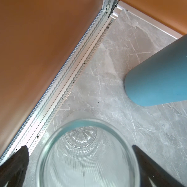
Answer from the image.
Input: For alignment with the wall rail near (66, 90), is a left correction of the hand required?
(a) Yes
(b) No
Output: a
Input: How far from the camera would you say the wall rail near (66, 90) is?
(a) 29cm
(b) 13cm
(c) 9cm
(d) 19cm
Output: a
